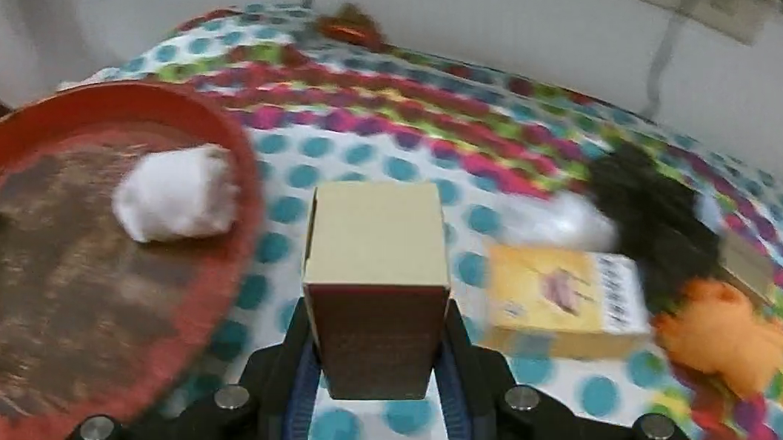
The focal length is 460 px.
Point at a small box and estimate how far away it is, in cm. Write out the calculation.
Pixel: (376, 264)
Edge pixels: (304, 290), (449, 290)
Size in the image = 449 - 304 = 145 px
Real size ≈ 2.8 cm
Distance = focal length * real size / size in the image = 460 * 2.8 / 145 = 8.9 cm
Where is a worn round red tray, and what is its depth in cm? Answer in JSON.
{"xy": [76, 320], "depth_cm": 21.9}
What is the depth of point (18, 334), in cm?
20.5
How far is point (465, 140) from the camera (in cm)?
35.2
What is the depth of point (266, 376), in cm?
8.3
